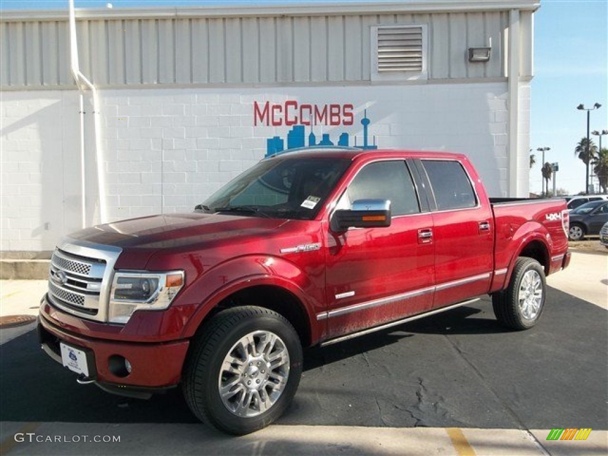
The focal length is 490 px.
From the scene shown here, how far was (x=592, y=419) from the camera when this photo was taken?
3.61 meters

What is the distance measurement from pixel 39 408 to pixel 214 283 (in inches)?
75.7

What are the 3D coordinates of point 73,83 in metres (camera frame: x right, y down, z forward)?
(-4.45, -2.79, 9.52)

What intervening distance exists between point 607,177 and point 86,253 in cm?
7112

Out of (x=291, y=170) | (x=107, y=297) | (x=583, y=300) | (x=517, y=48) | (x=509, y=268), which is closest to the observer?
(x=107, y=297)

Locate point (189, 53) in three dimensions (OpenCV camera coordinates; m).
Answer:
(-2.20, -3.37, 9.52)

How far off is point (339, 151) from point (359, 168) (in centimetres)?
41

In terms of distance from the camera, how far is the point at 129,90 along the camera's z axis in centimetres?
958

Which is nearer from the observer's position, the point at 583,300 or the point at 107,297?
the point at 107,297

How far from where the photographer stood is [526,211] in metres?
5.55

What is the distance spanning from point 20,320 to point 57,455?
3.71m

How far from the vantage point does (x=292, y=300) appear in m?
3.59

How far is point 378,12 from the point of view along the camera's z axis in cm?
938

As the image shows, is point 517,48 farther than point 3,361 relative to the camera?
Yes

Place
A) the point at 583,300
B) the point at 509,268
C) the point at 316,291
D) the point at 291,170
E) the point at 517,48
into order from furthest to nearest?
the point at 517,48, the point at 583,300, the point at 509,268, the point at 291,170, the point at 316,291

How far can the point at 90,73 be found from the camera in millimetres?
9586

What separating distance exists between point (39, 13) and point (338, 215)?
8.72 metres

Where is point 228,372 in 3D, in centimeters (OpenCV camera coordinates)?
(-49, 94, 322)

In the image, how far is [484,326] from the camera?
5.89m

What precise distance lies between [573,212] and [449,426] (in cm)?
1627

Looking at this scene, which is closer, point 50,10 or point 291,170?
point 291,170

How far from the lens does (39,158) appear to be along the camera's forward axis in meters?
9.59

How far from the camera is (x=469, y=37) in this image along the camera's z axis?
31.0 ft
